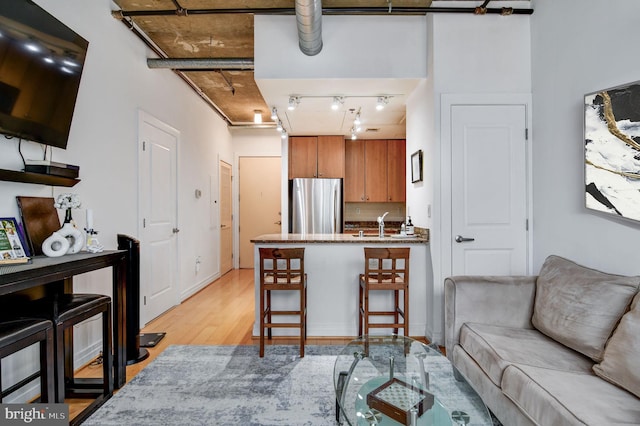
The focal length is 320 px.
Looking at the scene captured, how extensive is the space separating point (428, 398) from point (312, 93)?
9.84 ft

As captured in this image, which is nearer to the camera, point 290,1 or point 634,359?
point 634,359

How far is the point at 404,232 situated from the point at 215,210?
353 centimetres

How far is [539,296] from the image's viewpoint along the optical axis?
215 centimetres

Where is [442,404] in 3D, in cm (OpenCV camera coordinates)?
(55, 86, 146)

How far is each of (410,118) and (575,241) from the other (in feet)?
6.78

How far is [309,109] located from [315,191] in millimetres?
1633

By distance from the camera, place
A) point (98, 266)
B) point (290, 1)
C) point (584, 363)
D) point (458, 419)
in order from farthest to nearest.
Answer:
point (290, 1)
point (98, 266)
point (584, 363)
point (458, 419)

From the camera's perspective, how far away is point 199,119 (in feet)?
16.2

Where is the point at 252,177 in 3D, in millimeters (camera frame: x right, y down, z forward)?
(-1386, -729, 6648)

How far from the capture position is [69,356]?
2268mm

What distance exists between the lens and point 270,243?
10.3 ft

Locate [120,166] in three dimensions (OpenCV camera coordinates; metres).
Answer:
(-1.86, -0.43, 3.02)

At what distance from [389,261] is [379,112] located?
6.78ft

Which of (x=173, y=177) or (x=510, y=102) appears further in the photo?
(x=173, y=177)

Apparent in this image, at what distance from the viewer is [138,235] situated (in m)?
3.31

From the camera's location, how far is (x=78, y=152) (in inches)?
98.1

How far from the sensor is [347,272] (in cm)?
319

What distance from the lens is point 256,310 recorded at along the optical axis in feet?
10.6

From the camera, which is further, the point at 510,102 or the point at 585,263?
the point at 510,102

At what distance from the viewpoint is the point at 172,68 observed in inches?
139

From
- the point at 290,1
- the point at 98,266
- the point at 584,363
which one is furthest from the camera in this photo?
the point at 290,1

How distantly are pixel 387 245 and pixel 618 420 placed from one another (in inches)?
78.6
